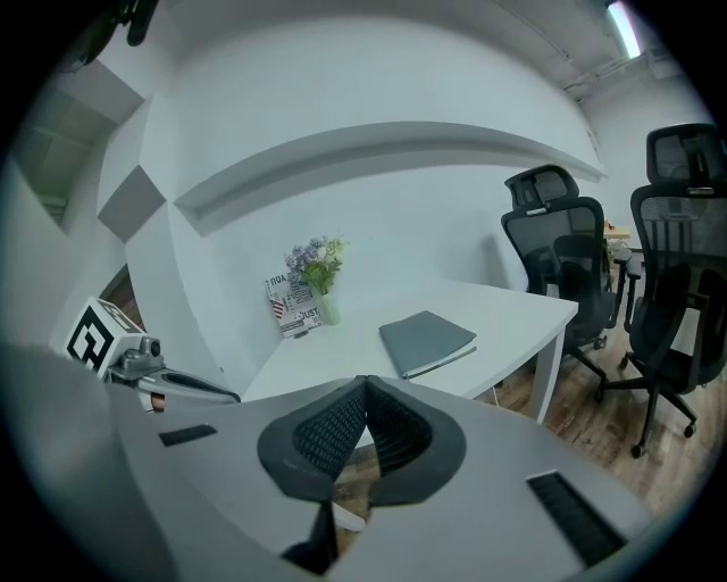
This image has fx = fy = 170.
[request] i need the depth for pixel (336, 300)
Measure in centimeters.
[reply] 75.4 cm.
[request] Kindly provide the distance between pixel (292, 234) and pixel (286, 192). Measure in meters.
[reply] 0.198 m.
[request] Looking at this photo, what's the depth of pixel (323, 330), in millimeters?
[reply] 652 mm.
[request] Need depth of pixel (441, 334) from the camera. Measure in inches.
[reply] 13.6 in.
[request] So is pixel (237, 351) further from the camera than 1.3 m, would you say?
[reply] No.
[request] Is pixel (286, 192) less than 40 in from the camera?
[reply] Yes.
